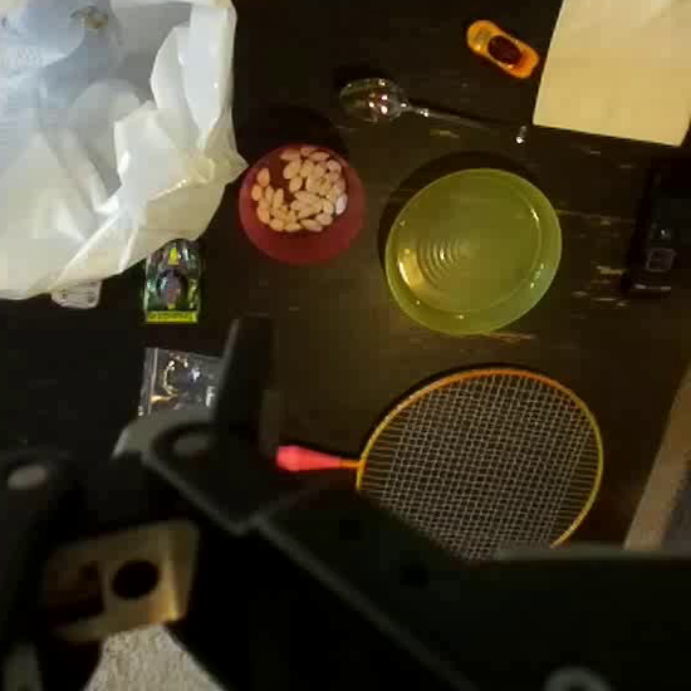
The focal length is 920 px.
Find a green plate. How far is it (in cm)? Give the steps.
Pixel: (475, 236)
Endpoints: (386, 251), (559, 251)
Size in pixels = 559 − 386 = 173 px
Real size ≈ 18.0 cm
Distance from the camera = focal length × real size ÷ size in pixels = 920 × 18.0 ÷ 173 = 95.7 cm
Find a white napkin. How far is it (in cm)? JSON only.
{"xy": [642, 16], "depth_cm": 87.8}
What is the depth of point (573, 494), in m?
1.085
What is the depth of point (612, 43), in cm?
88.6
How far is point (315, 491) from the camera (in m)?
0.099
